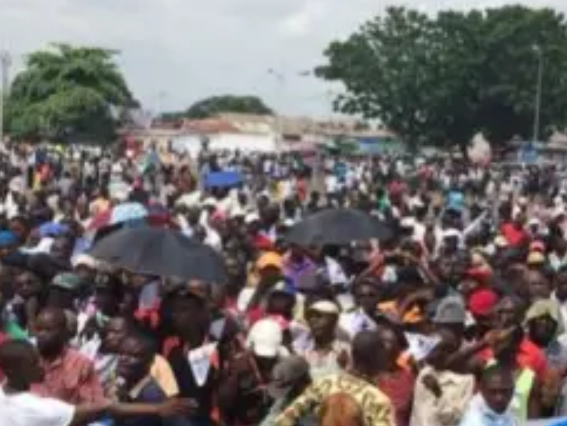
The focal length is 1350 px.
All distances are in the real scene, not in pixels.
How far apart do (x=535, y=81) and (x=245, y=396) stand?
6879 cm

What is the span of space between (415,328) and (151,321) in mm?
2335

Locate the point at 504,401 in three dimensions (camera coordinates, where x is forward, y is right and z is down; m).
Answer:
(6.00, 0.97, 0.83)

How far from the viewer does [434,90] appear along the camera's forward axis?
7462 centimetres

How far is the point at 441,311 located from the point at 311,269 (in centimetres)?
363

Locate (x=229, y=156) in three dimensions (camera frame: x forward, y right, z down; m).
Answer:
(51.98, -2.09, -2.16)

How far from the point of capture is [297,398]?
20.1 ft

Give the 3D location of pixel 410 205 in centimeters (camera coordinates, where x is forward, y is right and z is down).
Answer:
(2444, 226, -12)

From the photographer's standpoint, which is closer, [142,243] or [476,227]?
[142,243]

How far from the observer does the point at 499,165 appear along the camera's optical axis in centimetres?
6004

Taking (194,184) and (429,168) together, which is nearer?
(194,184)

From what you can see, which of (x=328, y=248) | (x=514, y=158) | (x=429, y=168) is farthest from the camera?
(x=514, y=158)

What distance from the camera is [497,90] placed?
73.8 m

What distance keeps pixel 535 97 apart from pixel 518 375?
6712 centimetres

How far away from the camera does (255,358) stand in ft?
23.9

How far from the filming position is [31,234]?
1498 centimetres

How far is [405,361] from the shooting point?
26.4 feet

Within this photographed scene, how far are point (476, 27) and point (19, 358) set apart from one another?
71.4 metres

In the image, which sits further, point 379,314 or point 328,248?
point 328,248

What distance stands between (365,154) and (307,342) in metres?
69.7

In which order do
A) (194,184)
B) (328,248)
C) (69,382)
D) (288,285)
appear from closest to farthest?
(69,382), (288,285), (328,248), (194,184)

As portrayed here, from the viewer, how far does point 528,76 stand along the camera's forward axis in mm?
74171

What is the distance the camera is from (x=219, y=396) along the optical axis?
24.0 feet
